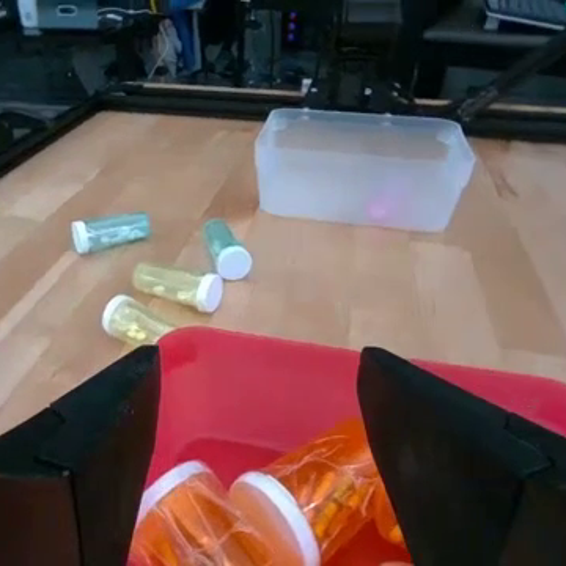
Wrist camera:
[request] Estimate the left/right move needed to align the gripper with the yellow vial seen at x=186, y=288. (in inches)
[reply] left by 1.2 in
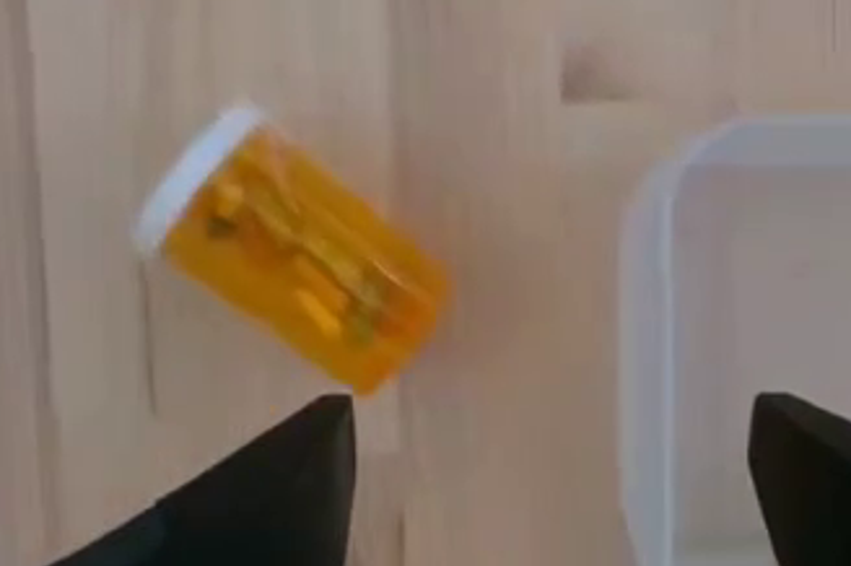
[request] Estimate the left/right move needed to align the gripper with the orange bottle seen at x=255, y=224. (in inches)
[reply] left by 2.4 in
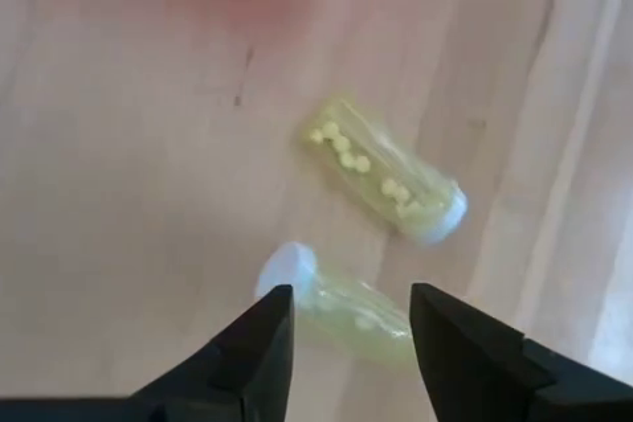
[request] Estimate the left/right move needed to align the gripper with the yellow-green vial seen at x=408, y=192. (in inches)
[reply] right by 1.0 in
